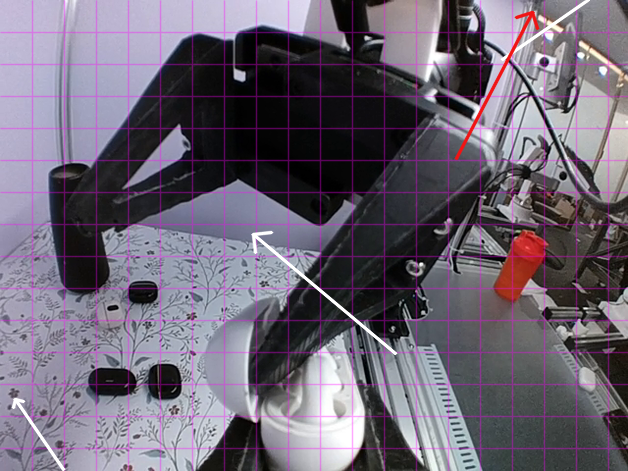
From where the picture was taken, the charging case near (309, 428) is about 2.4 inches away.
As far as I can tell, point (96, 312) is 17.5 inches from the camera.
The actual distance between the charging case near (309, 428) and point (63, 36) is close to 34.3 inches.
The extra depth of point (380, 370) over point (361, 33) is 15.4 inches.
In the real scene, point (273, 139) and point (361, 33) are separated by 2.2 inches, point to point.
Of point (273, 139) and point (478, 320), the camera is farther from point (478, 320).
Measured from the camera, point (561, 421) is 15.9 inches away.
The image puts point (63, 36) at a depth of 20.6 inches.
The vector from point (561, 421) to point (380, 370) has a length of 14.1 inches.
